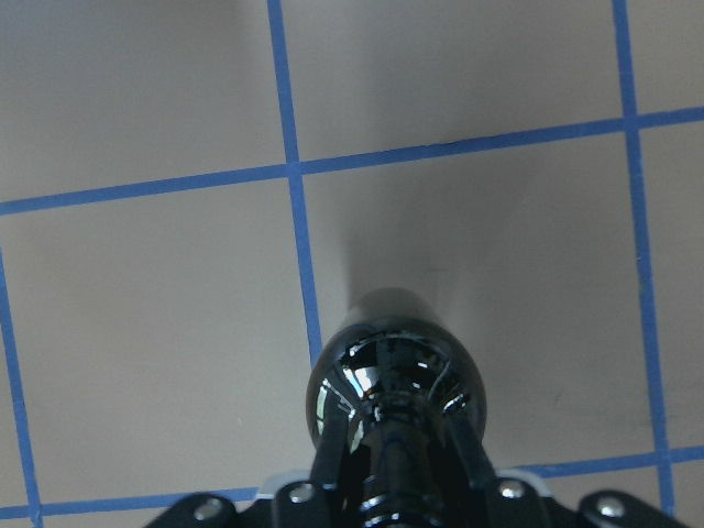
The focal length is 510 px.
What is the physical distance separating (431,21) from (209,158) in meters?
0.188

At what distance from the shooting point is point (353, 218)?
1.218ft

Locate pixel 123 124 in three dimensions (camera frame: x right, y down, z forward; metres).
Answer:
(-0.173, -0.103, 0.378)

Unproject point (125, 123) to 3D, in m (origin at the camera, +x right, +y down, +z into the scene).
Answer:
(-0.172, -0.104, 0.378)

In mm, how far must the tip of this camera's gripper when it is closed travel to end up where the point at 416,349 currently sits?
40

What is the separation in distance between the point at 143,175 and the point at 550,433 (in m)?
0.355

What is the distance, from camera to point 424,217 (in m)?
0.368

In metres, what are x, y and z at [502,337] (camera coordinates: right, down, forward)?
(0.105, 0.054, 0.369)

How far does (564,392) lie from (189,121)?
0.338m

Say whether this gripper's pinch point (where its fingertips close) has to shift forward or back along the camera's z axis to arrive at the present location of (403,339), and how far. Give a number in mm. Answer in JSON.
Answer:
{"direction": "forward", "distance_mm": 30}

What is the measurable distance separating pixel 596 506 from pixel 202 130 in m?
0.348

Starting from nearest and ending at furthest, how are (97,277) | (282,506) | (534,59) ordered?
(282,506)
(534,59)
(97,277)

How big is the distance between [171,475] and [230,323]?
0.127 metres

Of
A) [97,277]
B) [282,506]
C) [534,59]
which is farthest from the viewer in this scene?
[97,277]

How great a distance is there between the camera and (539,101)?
35.9 cm

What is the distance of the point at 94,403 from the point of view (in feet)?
1.282

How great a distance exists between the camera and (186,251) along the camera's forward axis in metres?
0.380

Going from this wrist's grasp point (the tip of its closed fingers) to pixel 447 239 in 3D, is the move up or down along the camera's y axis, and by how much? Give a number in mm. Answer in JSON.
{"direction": "up", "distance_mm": 76}

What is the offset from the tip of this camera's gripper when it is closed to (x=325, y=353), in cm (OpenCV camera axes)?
(-2.5, -2.2, 4.3)

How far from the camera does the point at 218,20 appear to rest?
0.370m

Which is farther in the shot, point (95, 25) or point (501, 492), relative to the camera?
point (95, 25)

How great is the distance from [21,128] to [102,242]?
0.349 ft

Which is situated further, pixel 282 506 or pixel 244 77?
pixel 244 77

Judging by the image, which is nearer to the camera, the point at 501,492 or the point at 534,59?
the point at 501,492

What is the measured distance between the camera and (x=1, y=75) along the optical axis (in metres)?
0.382

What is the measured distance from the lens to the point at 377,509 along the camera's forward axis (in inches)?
4.34

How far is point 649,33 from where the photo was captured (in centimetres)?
35.2
